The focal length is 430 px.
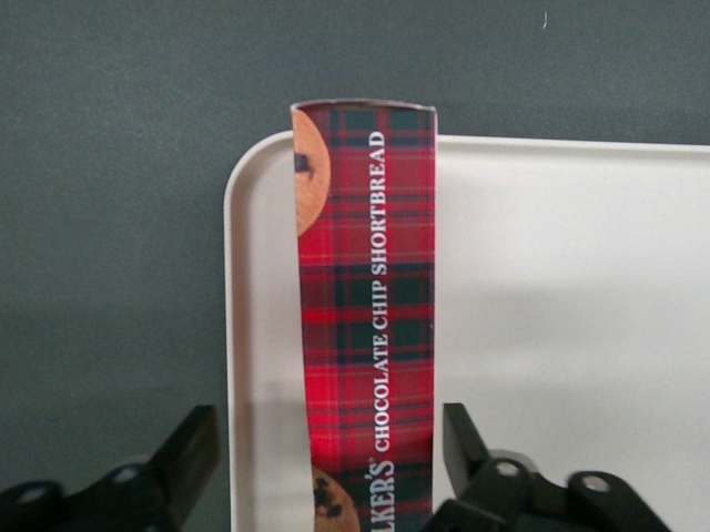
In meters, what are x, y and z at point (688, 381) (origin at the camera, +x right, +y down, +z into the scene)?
(0.180, 0.060, 0.233)

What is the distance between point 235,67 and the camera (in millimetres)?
194

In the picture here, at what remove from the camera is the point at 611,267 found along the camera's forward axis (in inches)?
8.69

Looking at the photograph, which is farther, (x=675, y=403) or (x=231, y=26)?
(x=675, y=403)

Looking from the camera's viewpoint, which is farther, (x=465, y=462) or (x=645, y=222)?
(x=645, y=222)

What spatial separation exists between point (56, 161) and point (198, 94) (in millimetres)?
71

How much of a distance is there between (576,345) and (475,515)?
0.554 feet

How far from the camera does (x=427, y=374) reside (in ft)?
0.434

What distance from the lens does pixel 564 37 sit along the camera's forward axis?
204 millimetres

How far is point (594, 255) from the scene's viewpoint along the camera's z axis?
21.9 centimetres

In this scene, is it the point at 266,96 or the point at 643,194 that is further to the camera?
the point at 643,194

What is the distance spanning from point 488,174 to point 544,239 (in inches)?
1.73

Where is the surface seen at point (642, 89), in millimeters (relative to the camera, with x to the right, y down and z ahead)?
(140, -90, 210)

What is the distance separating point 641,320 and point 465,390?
0.101 meters

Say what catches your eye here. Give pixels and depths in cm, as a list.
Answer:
- box (366, 323): 12.8 cm

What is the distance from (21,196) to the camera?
0.194 metres

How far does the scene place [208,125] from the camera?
0.196m

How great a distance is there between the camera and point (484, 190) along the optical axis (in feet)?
0.690
